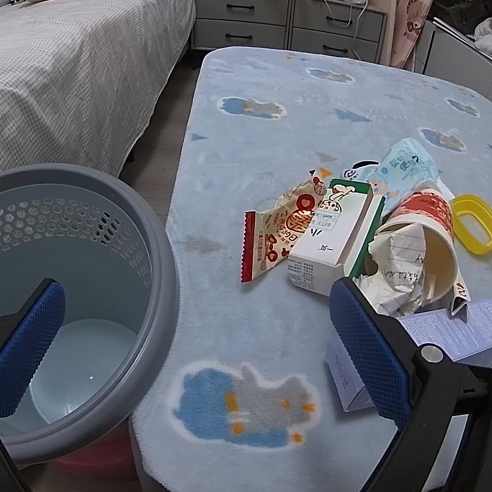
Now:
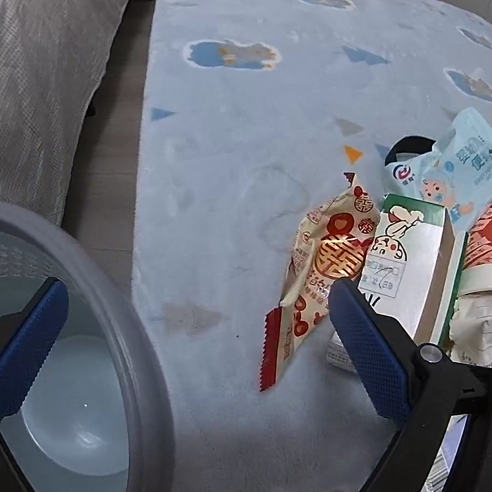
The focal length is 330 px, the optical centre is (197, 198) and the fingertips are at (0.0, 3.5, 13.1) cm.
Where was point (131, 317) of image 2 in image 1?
[166, 238]
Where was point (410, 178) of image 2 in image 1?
[354, 176]
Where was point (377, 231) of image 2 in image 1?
[324, 198]
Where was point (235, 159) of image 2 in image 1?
[243, 167]
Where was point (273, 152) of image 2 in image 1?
[269, 165]
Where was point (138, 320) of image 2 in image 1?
[168, 241]
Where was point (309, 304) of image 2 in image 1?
[279, 242]
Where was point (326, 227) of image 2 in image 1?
[295, 203]
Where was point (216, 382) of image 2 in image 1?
[213, 282]
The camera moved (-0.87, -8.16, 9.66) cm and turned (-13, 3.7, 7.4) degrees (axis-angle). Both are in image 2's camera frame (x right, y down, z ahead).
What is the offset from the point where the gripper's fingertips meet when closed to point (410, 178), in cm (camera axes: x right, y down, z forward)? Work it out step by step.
In image 1: (354, 176)
Lens distortion: large, but it mostly cancels out here
Corrected for the turn = (354, 176) rotated by (13, -3.7, -7.4) degrees = (326, 81)
Parallax in y = 81 - 178 = -97 px
Pixels from centre = 81 - 198 = -117 px
Depth = (focal length * move down - pixels from centre * move ahead) / parallax = (330 * (-8.16) - (-117) * 9.66) / (-97) = (-2692.8 - (-1130.22)) / (-97) = -1562.58 / (-97) = 16.1 cm
Right of the camera ≈ 12.3 cm
Down from the camera ≈ -1.2 cm
From the fingertips = (right, down, depth) - fingertips = (12.3, -1.2, 16.1) - (0.0, 3.5, 13.1) = (12.3, -4.7, 3.0) cm
Between the fingers? no
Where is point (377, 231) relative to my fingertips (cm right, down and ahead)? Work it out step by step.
In image 1: (324, 198)
Lens distortion: large, but it mostly cancels out here
Corrected for the turn = (324, 198) rotated by (13, -3.7, -7.4) degrees = (298, 107)
Parallax in y = 107 - 231 = -124 px
Pixels from centre = 107 - 198 = -91 px
Depth = (focal length * move down - pixels from centre * move ahead) / parallax = (330 * (-8.16) - (-91) * 9.66) / (-124) = (-2692.8 - (-879.06)) / (-124) = -1813.74 / (-124) = 14.6 cm
Right of the camera ≈ 8.9 cm
Down from the camera ≈ 1.6 cm
From the fingertips = (right, down, depth) - fingertips = (8.9, 1.6, 14.6) - (0.0, 3.5, 13.1) = (8.9, -1.9, 1.5) cm
Between the fingers? no
